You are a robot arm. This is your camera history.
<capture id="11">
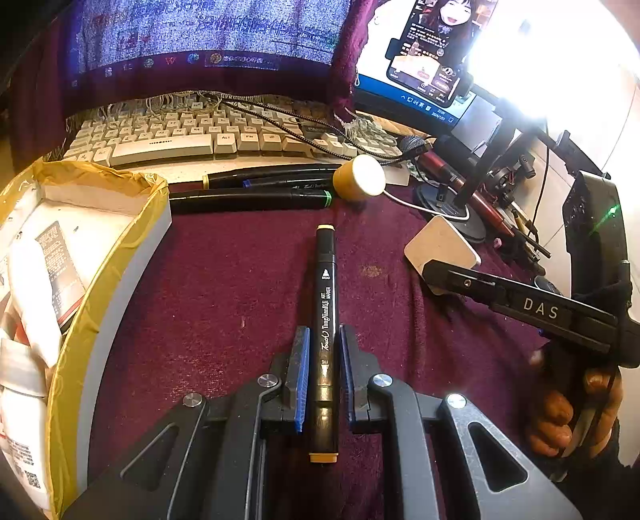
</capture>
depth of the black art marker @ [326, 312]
0.122 meters.
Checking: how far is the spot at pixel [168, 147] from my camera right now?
0.173 meters.
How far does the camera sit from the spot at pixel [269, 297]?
0.141 meters.
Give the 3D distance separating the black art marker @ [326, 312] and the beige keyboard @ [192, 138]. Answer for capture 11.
0.203 meters.
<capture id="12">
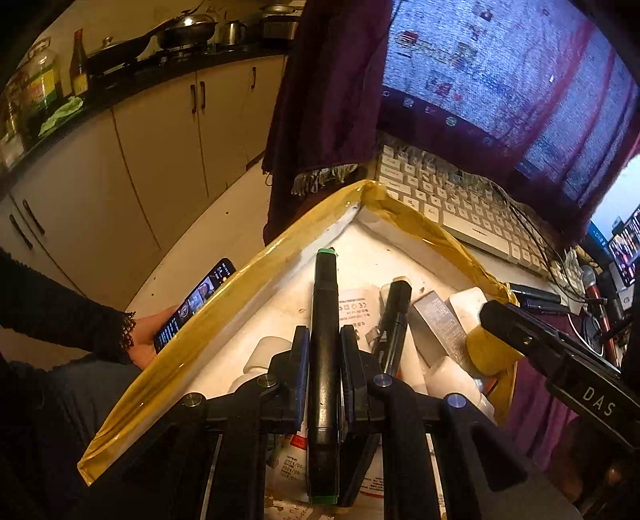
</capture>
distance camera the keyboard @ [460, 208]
0.243 meters.
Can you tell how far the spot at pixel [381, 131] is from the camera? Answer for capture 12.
0.248 meters.
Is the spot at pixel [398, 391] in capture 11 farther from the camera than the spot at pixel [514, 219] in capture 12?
No.
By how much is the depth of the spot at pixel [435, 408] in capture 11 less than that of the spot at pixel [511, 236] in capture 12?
0.179 meters.
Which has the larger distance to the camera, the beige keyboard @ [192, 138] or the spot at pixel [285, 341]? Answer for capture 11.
The beige keyboard @ [192, 138].
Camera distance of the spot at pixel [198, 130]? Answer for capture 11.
0.195 meters.
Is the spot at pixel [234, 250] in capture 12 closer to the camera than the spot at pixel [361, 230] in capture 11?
No.
